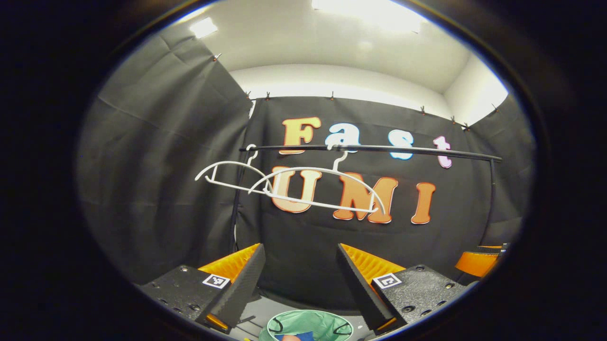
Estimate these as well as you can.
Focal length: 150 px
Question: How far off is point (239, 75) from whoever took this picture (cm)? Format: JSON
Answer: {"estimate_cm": 172.6}

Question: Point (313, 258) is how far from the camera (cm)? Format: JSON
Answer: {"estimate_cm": 74.4}

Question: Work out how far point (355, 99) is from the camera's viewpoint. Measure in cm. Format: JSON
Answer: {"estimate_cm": 95.5}

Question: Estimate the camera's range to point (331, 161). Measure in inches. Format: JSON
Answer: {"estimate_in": 34.0}

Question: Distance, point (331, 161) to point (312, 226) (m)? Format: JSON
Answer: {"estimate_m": 0.437}

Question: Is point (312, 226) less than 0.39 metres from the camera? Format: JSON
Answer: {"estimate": false}

